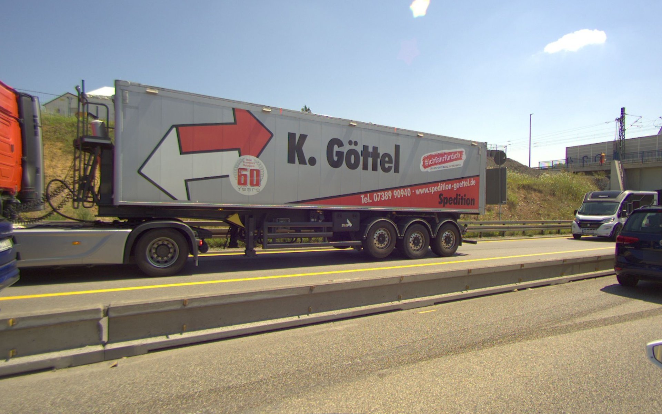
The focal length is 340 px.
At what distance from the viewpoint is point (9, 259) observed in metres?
3.66

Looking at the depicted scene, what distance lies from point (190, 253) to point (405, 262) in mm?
5283

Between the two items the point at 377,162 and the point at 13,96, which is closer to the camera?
the point at 13,96

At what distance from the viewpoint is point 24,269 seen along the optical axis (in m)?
3.87

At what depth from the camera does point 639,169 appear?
41259mm

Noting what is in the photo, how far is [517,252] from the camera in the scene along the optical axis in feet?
38.1

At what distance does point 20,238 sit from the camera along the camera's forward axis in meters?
3.79

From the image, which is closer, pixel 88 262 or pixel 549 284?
pixel 88 262

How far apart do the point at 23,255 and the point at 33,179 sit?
2.93 m

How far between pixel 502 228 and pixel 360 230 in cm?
1160

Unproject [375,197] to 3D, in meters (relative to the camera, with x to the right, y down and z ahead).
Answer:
(1.18, -0.31, 9.42)

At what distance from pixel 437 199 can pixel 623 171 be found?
45.9m

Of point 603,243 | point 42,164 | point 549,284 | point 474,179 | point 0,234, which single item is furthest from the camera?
point 474,179

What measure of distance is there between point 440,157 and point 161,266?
8.23 meters

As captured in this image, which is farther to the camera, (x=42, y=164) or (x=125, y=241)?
(x=42, y=164)

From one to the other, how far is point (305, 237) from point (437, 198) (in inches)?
168

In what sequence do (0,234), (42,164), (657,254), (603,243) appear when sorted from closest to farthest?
1. (0,234)
2. (657,254)
3. (603,243)
4. (42,164)

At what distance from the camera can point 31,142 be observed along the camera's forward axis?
5870mm

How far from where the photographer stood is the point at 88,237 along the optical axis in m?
6.35

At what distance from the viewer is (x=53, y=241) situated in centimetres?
464

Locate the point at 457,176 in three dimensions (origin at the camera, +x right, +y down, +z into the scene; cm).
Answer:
(399, -101, 1094)

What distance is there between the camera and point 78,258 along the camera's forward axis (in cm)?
627

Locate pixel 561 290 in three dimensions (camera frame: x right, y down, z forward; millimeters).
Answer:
(4294, 1463, 6389)
